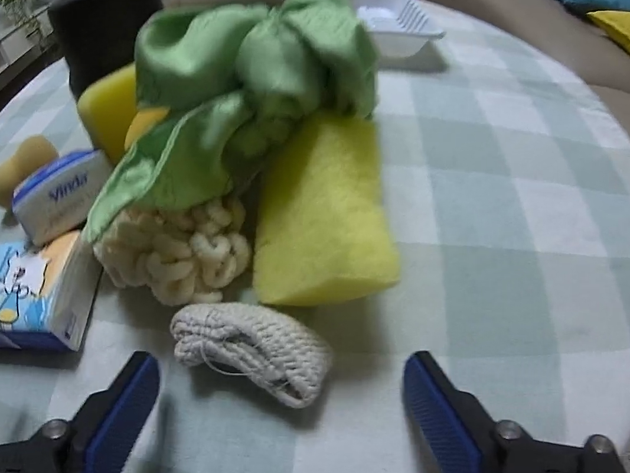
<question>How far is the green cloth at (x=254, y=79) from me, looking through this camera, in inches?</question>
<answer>4.2in from the camera.</answer>
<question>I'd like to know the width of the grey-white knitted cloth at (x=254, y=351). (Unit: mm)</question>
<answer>Roughly 24mm.</answer>
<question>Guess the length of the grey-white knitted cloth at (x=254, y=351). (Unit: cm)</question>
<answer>Around 5.4cm, longest side.</answer>
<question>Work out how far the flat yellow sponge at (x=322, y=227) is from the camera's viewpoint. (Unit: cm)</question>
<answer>Close to 10.8cm.</answer>
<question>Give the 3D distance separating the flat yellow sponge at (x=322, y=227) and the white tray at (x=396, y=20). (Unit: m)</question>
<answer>Best guess: 0.352m.</answer>
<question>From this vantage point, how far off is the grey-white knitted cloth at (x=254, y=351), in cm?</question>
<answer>Its depth is about 10.9cm.</answer>
